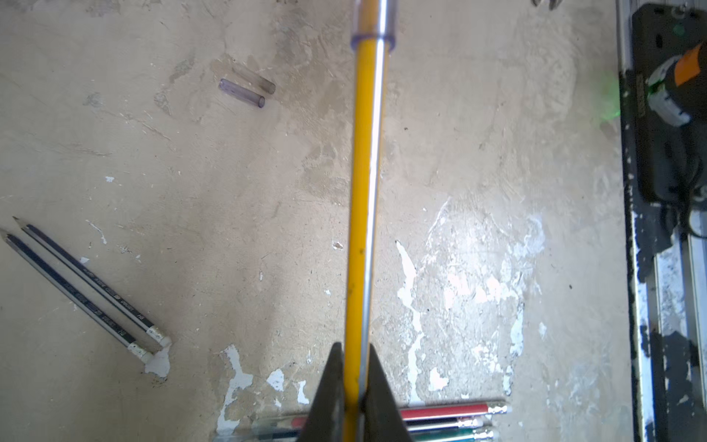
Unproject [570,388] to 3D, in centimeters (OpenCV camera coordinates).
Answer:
(17.4, 12.6, 19.6)

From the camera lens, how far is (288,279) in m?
0.214

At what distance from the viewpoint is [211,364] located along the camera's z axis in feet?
0.662

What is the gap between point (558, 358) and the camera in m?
0.201

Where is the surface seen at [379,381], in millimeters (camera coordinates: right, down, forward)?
(8, 45, 74)

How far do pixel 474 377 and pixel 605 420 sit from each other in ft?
0.336

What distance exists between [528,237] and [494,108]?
0.122 metres

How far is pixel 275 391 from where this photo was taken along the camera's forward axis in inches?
7.77

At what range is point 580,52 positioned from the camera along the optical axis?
0.256 m

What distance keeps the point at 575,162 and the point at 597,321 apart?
0.434 feet

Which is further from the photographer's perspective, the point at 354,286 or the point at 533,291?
the point at 533,291

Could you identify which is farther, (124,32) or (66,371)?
(124,32)

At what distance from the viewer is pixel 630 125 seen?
23.9cm

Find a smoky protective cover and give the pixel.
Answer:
(373, 18)

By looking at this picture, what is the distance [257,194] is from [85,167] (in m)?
0.169

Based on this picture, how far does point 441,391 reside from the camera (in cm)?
19.7

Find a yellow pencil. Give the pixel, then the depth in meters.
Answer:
(365, 191), 0.058 meters

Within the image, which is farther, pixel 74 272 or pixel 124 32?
pixel 124 32

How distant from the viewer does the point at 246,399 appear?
0.196m
